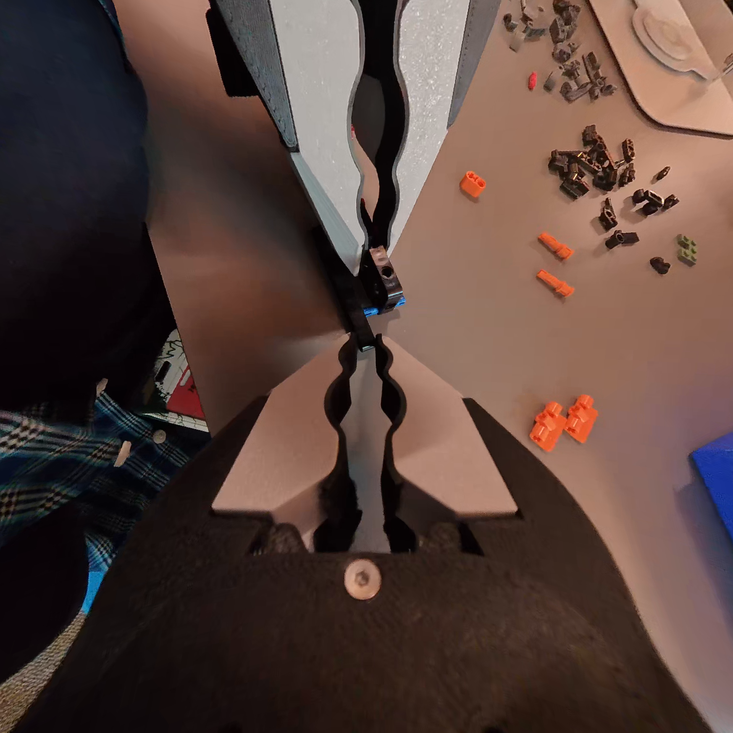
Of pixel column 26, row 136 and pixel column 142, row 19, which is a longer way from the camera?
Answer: pixel column 142, row 19
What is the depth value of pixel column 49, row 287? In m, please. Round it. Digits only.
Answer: 0.11
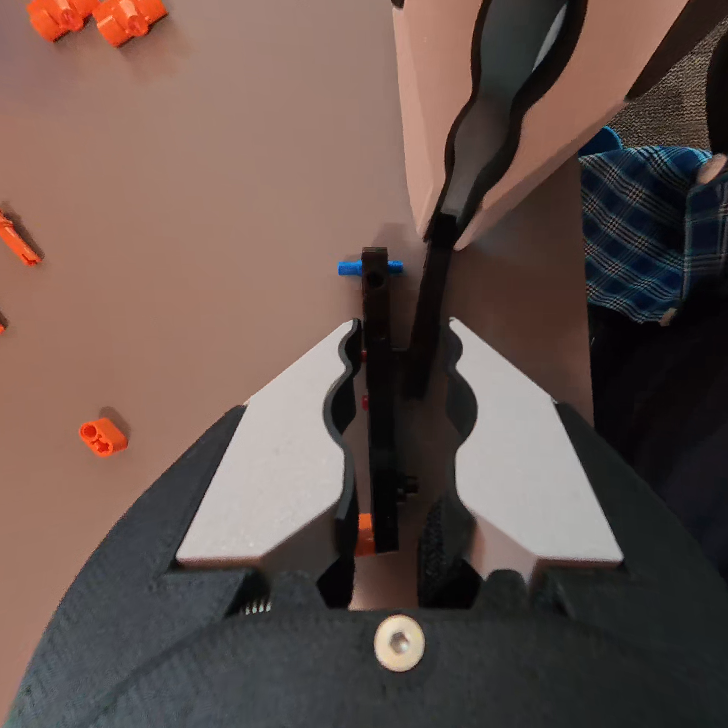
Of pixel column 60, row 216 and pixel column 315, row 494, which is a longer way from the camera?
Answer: pixel column 60, row 216
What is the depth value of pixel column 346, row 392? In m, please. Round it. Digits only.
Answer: 0.10
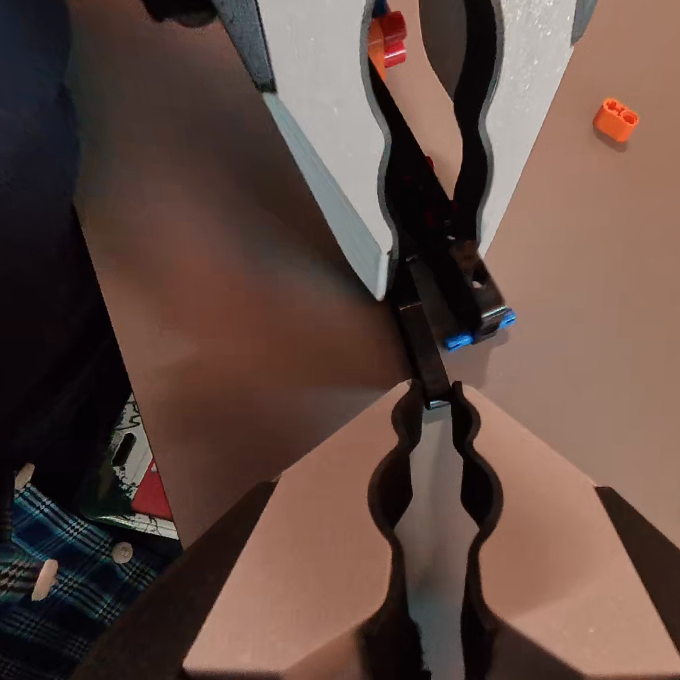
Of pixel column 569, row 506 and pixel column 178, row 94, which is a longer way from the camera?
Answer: pixel column 178, row 94
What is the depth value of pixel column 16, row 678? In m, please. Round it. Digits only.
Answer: 0.20
